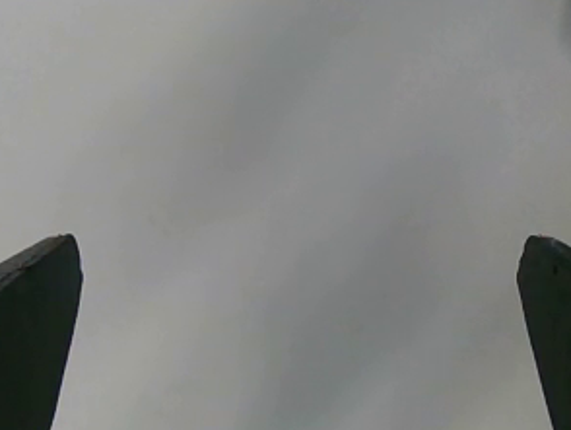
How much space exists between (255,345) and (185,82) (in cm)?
12.2

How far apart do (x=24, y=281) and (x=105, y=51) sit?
251 millimetres

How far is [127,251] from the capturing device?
1.111ft

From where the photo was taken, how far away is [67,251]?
5.66 inches

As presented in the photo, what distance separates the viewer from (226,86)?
34.7 centimetres

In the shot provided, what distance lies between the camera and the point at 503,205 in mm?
330

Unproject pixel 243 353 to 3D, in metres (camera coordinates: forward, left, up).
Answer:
(0.329, 0.018, -0.058)

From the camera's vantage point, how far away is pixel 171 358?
330mm

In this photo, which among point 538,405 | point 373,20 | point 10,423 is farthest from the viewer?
point 373,20

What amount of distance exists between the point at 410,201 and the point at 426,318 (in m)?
0.05

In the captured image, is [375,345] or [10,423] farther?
[375,345]

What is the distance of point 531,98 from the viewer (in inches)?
13.23

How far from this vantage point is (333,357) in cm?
32.6

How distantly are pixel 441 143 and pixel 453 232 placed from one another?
40 mm

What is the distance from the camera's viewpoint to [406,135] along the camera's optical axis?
0.34 metres

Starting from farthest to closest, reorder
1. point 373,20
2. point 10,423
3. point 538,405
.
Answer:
point 373,20 > point 538,405 > point 10,423

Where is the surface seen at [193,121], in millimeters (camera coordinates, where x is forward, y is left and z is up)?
(345, 42, 43)

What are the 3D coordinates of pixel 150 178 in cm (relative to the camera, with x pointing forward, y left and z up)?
(34.3, 6.0, 1.7)

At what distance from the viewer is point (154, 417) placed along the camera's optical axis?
32.8 cm

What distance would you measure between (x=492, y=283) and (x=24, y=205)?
0.21 metres

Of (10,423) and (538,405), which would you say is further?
(538,405)

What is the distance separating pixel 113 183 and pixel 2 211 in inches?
2.03
